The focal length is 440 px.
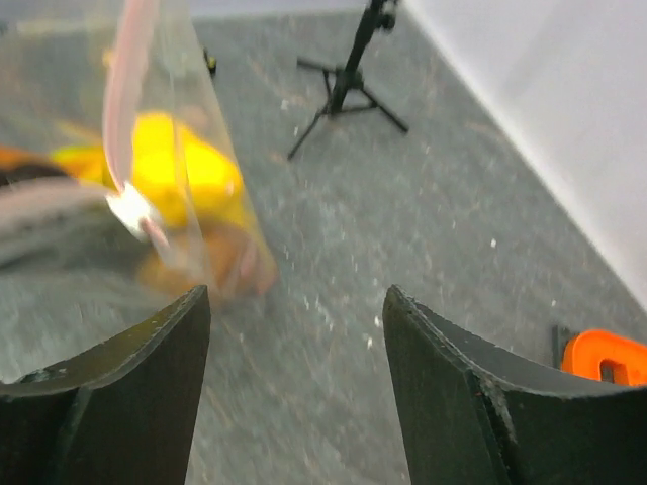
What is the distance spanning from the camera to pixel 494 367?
0.263 ft

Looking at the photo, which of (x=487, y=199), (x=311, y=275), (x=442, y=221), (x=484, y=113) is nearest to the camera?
(x=311, y=275)

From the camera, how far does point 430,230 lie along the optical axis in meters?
0.541

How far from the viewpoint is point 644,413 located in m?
0.042

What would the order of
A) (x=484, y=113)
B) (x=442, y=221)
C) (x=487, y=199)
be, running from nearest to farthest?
1. (x=442, y=221)
2. (x=487, y=199)
3. (x=484, y=113)

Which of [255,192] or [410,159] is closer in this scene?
[255,192]

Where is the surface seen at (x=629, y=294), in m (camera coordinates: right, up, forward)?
(0.392, -0.067, 0.577)

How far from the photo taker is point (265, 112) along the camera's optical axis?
1.858 ft

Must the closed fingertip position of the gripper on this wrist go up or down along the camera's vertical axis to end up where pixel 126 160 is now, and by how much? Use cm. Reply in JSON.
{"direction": "up", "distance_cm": 4.5}

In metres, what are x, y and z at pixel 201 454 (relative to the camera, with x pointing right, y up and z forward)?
(-0.100, -0.174, 0.352)

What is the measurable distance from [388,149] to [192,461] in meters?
0.437

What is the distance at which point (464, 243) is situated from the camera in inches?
21.46

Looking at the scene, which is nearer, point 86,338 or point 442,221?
point 86,338

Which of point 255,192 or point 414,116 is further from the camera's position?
point 414,116

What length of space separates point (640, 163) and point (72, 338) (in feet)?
2.193

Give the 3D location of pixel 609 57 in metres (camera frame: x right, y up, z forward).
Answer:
(0.357, 0.233, 0.563)

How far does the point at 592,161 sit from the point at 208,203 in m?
0.572

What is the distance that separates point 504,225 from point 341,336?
28.5 centimetres

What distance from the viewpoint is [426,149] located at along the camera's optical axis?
614 mm

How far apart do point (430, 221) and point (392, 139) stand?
0.134 meters

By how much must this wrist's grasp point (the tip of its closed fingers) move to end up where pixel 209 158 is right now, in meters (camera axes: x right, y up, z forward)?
(-0.054, 0.064, 0.090)

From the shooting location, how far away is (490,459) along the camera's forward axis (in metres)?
0.067

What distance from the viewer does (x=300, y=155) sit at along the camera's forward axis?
546mm

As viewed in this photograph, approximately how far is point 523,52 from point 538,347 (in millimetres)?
431

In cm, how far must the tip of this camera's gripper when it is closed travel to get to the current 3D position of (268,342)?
28.0

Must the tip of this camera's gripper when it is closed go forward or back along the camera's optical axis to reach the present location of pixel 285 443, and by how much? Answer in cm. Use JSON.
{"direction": "forward", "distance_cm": 22.5}

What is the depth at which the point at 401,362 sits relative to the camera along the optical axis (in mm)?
121
